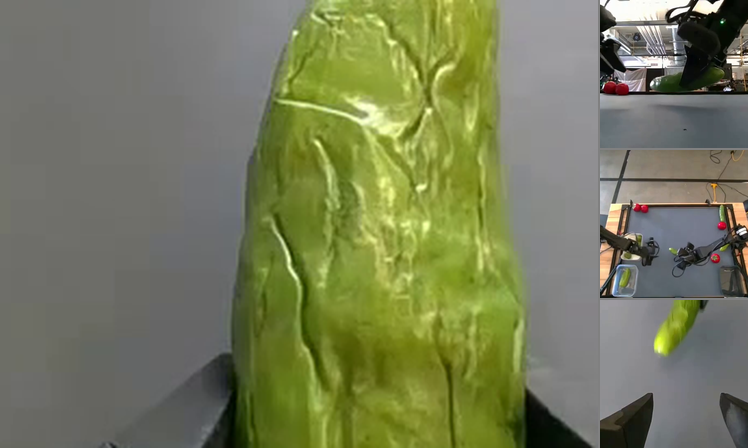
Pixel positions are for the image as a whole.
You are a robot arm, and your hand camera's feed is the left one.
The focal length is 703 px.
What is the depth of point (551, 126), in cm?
16.5
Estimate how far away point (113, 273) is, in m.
0.15
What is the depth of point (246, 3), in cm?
17.1
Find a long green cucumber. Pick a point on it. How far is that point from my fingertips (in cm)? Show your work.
Where the fingertips would meet: pixel (395, 398), depth ~ 10.9 cm
Long green cucumber: pixel (376, 278), depth ~ 7.8 cm
Ahead = object depth - fingertip depth = 7.8 - 10.9 = -3.1 cm
Right of the fingertips ~ -0.5 cm
Down from the fingertips ~ -1.9 cm
Total distance = sqrt(ahead**2 + right**2 + down**2) = sqrt((-3.1)**2 + (-0.5)**2 + (-1.9)**2) = 3.7 cm
